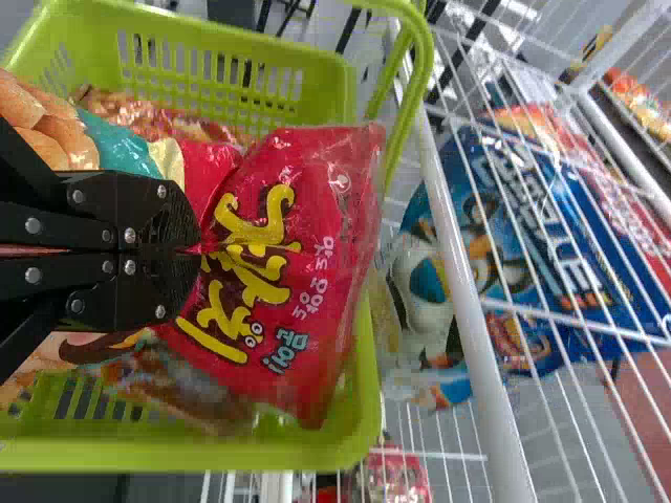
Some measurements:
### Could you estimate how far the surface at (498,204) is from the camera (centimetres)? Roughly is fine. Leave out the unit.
40

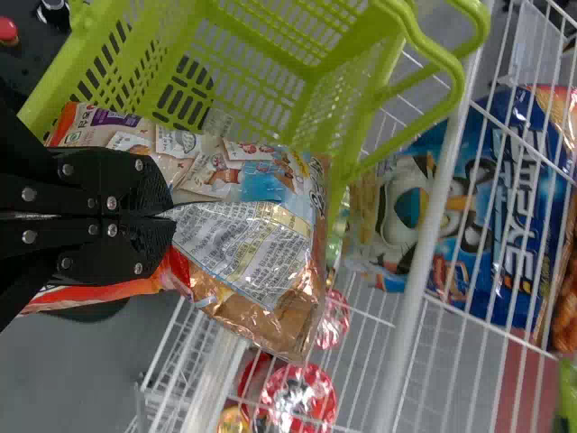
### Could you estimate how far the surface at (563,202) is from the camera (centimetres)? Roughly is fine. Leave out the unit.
36

